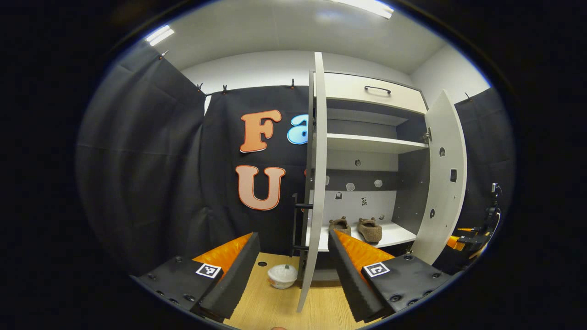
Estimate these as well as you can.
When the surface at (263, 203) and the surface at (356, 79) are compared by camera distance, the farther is the surface at (263, 203).
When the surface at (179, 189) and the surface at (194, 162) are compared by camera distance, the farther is the surface at (194, 162).
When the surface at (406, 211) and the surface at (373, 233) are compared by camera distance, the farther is the surface at (406, 211).
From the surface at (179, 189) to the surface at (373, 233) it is 99.1cm.
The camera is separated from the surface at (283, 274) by 46.1cm.
